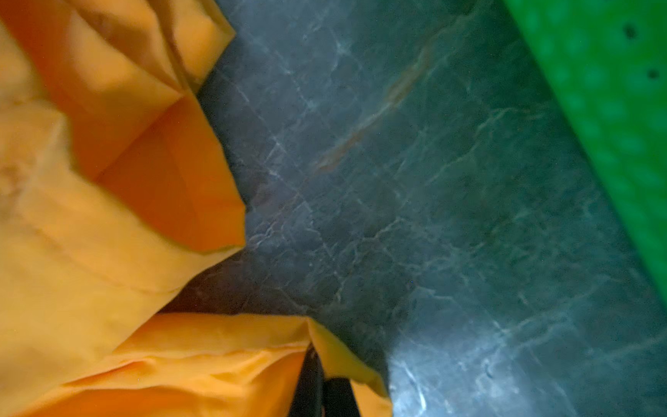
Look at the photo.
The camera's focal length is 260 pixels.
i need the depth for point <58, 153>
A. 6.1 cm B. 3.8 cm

A.

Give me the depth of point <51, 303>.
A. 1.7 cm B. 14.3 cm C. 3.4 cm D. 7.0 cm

D.

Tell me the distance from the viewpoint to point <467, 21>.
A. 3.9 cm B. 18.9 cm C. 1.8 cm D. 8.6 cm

D.

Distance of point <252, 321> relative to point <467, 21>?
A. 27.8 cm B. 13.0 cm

B.

